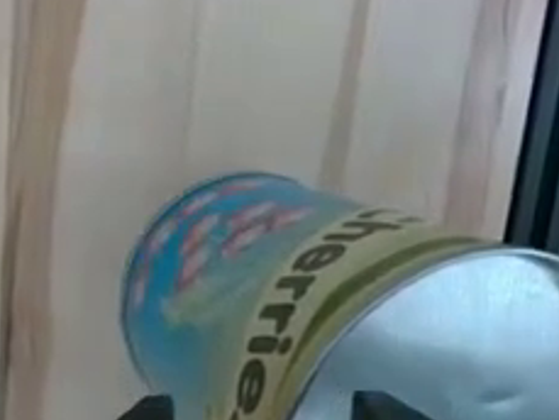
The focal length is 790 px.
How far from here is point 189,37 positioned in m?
0.22

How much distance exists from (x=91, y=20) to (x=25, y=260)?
66 mm

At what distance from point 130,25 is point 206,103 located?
0.098 ft

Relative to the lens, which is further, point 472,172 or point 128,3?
point 472,172

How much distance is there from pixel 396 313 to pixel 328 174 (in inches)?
4.47

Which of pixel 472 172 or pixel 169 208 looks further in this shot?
pixel 472 172

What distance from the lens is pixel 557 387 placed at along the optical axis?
0.15m

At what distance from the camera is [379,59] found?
0.25 m

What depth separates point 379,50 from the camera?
0.25 m

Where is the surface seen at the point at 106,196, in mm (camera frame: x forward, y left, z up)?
(217, 48, 4)

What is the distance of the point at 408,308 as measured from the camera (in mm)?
137

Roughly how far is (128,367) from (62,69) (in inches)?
3.39

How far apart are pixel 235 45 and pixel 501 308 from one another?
116 millimetres

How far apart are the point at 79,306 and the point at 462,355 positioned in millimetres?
116

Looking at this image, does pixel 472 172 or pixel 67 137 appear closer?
pixel 67 137

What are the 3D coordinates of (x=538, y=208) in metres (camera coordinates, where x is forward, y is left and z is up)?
(0.279, -0.086, 0.000)

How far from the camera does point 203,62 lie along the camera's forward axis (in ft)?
0.73

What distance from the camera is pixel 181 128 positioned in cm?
22.4

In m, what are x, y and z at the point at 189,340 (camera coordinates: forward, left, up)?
(0.170, 0.020, -0.028)

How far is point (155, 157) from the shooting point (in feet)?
0.73

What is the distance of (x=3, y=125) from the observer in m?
0.20
